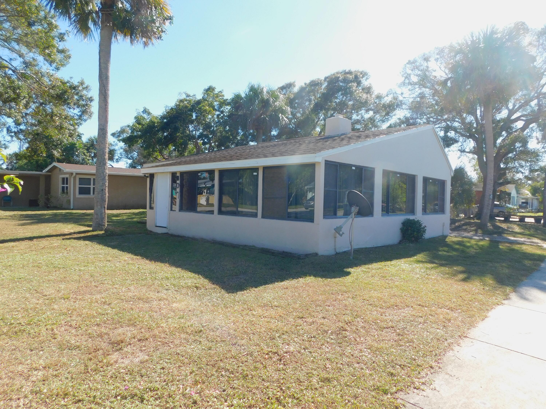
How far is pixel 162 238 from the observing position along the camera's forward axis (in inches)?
449

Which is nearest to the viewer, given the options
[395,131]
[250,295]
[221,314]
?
[221,314]

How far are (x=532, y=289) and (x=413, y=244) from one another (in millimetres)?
5009

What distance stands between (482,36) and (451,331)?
18.4 meters

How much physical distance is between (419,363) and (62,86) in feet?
65.5

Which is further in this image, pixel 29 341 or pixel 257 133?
pixel 257 133

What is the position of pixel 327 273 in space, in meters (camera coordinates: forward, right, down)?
(6.99, 1.13, 1.41)

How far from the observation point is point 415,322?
14.7 ft

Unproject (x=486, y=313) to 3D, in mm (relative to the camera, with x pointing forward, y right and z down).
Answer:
(4949, 3109, 1591)

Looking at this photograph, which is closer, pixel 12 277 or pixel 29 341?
pixel 29 341

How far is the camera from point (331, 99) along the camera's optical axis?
28.2 m

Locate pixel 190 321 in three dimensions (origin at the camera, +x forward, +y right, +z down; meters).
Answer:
(4.28, -1.04, 1.47)

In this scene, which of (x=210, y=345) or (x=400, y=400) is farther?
(x=210, y=345)

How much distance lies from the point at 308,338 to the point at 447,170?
13035mm

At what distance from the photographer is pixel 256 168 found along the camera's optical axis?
9680mm

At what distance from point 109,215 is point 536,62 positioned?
87.1 ft

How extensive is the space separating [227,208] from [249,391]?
314 inches

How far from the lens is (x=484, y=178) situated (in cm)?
2283

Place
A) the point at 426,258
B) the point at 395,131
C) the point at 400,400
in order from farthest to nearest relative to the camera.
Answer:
1. the point at 395,131
2. the point at 426,258
3. the point at 400,400

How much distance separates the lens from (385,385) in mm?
3008

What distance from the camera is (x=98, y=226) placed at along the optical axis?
12344 mm

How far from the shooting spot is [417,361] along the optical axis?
11.3 feet

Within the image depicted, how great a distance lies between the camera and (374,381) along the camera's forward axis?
10.0ft
